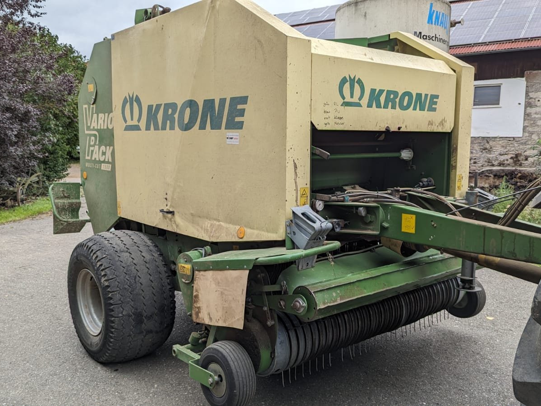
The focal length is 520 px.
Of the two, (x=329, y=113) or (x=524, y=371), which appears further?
(x=329, y=113)

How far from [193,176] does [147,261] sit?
0.72 metres

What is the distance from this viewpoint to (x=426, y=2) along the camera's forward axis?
14.2ft

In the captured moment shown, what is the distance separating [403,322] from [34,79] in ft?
33.9

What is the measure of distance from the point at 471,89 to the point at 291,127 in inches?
68.8

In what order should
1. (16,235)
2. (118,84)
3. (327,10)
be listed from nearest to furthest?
(118,84), (16,235), (327,10)

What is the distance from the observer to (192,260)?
2.96 meters

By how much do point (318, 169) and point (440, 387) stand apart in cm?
162

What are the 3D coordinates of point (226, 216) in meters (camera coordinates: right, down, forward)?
(-0.27, 0.08, 3.14)

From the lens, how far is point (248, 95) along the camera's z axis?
115 inches

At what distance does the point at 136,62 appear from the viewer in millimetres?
3738

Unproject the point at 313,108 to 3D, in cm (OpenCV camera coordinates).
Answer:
(24, -52, 287)

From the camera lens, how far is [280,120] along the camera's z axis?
2774mm

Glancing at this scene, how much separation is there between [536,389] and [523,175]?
10.3 meters

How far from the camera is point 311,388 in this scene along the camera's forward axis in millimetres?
3355

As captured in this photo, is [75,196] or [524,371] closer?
[524,371]

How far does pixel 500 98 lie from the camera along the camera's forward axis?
11899 millimetres

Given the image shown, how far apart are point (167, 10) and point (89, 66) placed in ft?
3.83

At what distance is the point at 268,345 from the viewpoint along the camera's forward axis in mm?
2900

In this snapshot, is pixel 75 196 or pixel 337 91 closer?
pixel 337 91

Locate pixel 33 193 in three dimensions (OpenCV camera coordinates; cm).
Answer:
(-570, -23, 1255)

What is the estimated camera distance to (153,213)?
3737 mm

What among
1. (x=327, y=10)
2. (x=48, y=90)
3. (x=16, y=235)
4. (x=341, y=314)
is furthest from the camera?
(x=327, y=10)
